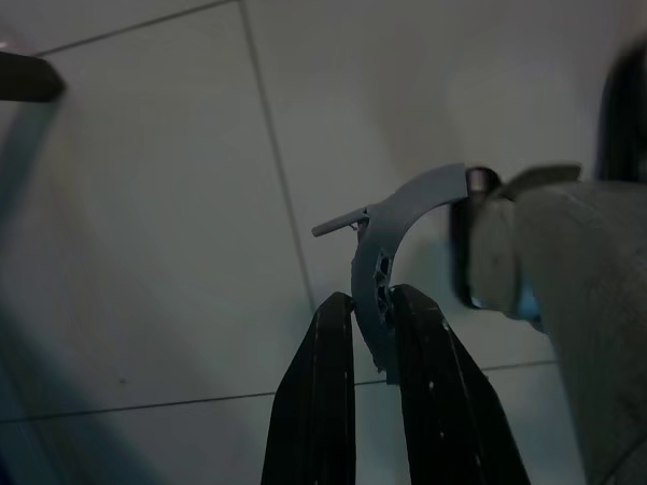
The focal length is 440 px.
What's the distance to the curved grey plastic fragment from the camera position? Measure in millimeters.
109

